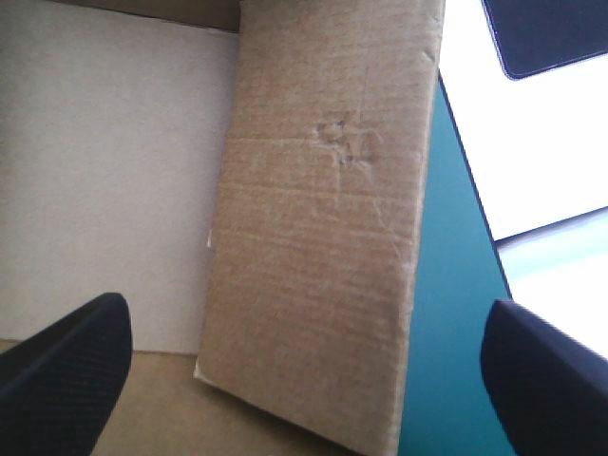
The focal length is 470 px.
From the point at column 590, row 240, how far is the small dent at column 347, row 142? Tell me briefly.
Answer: My estimate is 7.3 in.
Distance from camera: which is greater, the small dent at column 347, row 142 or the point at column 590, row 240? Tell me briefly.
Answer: It's the point at column 590, row 240.
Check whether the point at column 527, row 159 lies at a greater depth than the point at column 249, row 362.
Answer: Yes.
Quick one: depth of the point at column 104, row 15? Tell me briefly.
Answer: 10.3 in or so.
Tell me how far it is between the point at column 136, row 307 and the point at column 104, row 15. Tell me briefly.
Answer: Close to 6.3 in.
